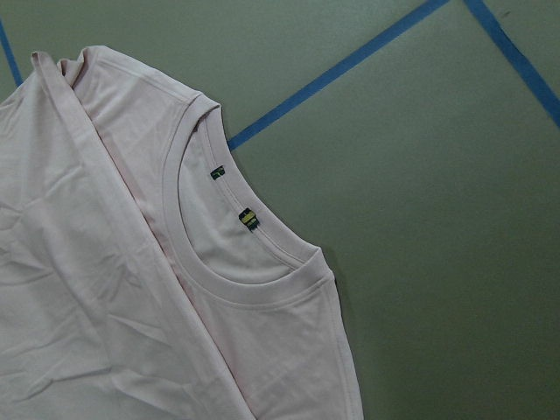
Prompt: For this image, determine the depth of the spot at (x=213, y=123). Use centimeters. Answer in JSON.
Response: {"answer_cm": 34.2}

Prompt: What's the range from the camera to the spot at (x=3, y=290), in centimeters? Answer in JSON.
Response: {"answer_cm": 42.0}

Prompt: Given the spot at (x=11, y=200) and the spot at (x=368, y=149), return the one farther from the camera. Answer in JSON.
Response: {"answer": "spot at (x=11, y=200)"}

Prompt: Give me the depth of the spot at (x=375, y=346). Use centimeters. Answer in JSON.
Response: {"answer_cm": 28.7}

